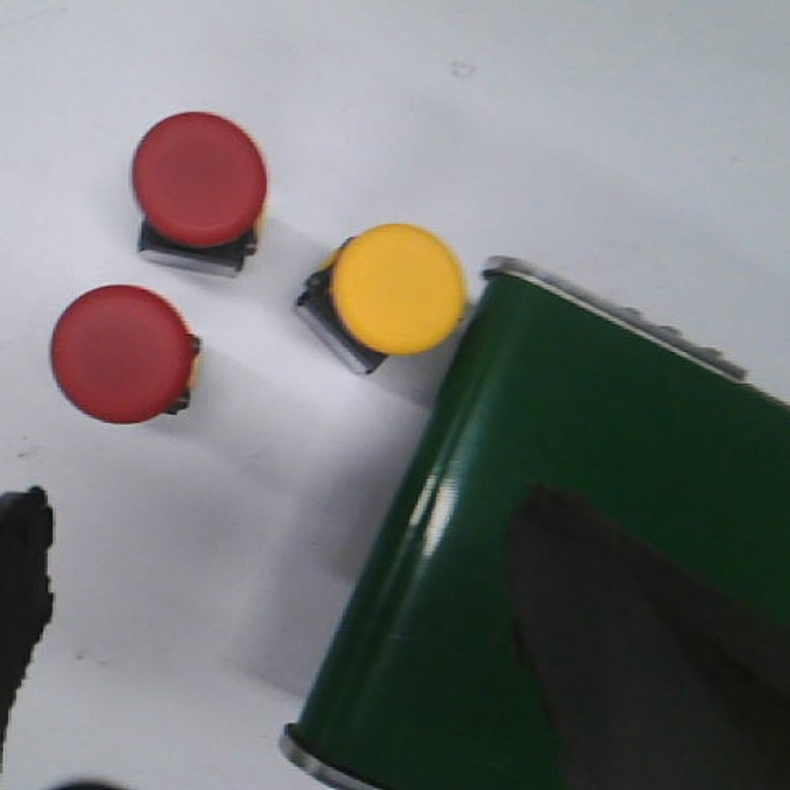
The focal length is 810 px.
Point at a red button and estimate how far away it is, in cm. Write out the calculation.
Location: (198, 171)
Edges: (199, 112), (199, 246)
Size in the image = 246 - 112 = 134 px
True size ≈ 3.8 cm
Distance from the camera = focal length × true size / size in the image = 810 × 3.8 / 134 = 23.0 cm
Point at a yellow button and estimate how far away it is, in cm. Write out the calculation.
Location: (400, 288)
Edges: (369, 230), (428, 348)
Size in the image = √((428 - 369)² + (348 - 230)²) = 132 px
True size ≈ 3.8 cm
Distance from the camera = focal length × true size / size in the image = 810 × 3.8 / 132 = 23.3 cm
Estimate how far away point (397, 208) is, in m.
0.312
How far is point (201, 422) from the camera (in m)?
0.298
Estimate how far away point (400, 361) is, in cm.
30.8
